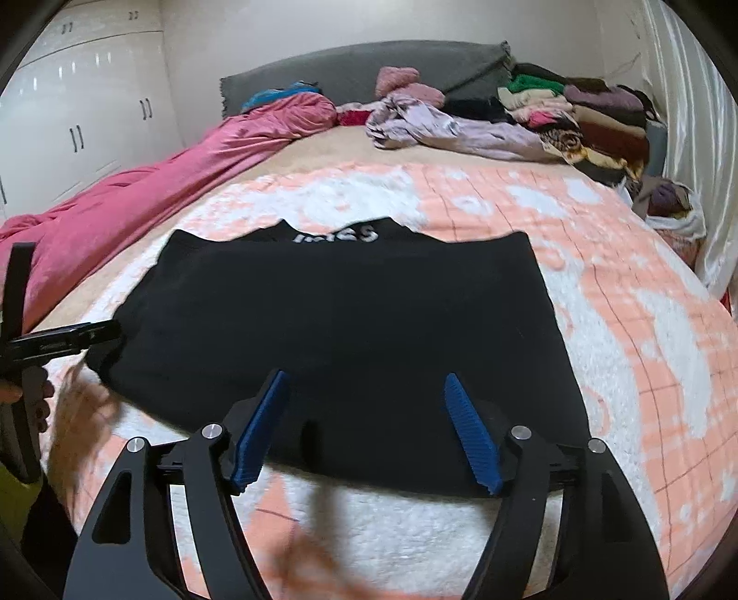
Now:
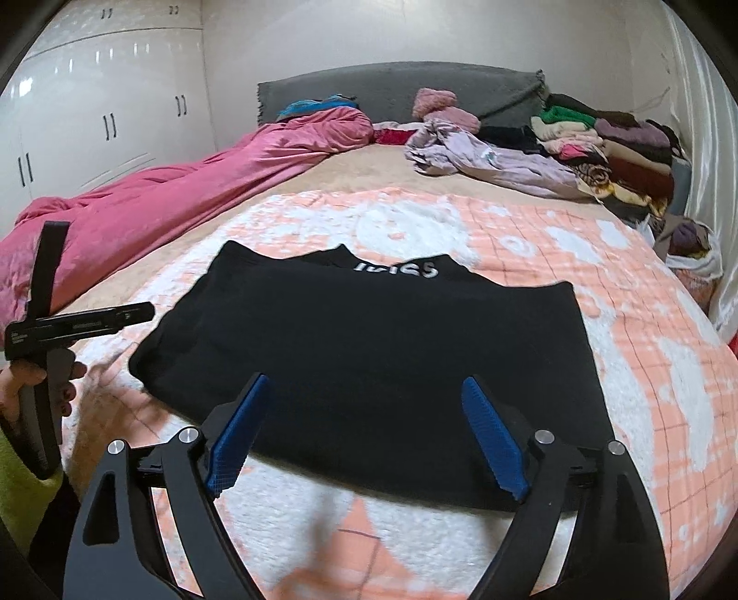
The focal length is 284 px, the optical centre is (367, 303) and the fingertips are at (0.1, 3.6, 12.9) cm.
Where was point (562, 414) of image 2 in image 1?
[526, 381]
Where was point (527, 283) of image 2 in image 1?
[477, 237]
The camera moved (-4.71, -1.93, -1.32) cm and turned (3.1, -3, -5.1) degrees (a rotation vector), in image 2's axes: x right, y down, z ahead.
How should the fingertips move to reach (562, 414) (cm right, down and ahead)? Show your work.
Match in image 1: (526, 381)
Lens distortion: too large to triangulate
Depth ≈ 15.5 cm
Right of the camera ≈ 13.9 cm
Down from the camera ≈ 7.9 cm
Offset = (right, down, depth) − fingertips = (13.9, 7.9, 15.5) − (0.1, 3.6, 12.9) = (13.8, 4.3, 2.6) cm
Would the fingertips close on that exact spot? no
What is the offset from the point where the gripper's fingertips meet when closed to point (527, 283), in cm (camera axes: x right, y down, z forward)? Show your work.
Match in image 1: (477, 237)
Lens distortion: too large to triangulate
Depth ≈ 30.3 cm
Right of the camera ≈ 19.4 cm
Down from the camera ≈ -2.5 cm
Offset = (right, down, depth) − fingertips = (19.4, -2.5, 30.3) − (0.1, 3.6, 12.9) = (19.3, -6.1, 17.4) cm
Would the fingertips close on that exact spot? no
